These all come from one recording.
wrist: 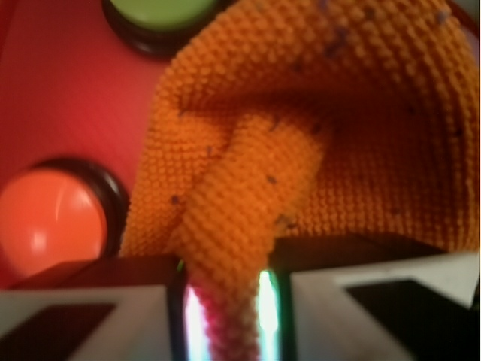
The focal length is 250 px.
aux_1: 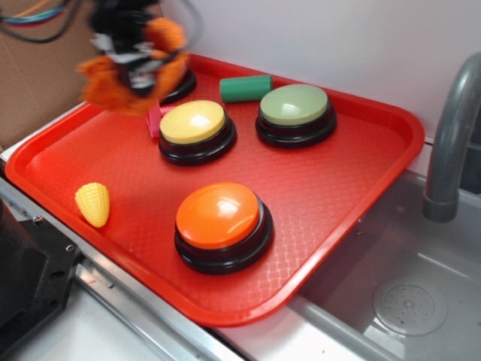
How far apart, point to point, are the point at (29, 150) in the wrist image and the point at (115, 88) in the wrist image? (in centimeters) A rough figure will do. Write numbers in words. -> Eight centimetres
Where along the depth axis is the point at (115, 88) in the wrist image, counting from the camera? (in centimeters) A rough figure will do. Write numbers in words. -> Sixteen centimetres
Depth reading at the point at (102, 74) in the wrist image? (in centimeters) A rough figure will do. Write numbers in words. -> Sixteen centimetres
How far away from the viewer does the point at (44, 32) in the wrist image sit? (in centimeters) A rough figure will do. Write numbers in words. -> Sixteen centimetres
